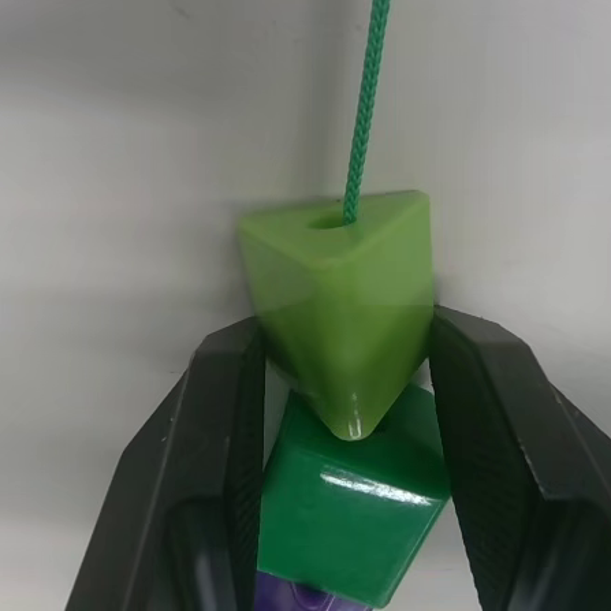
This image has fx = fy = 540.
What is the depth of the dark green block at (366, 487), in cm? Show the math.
Actual size ≈ 2.9 cm
Edge pixels: (271, 457), (441, 512)
Size in the image = √((441 − 271)² + (512 − 457)²) = 179 px
Depth = focal length × actual size / size in the image = 540 × 2.9 / 179 = 8.7 cm
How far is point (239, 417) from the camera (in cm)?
6.8
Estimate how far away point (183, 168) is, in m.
0.091
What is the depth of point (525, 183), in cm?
9.1
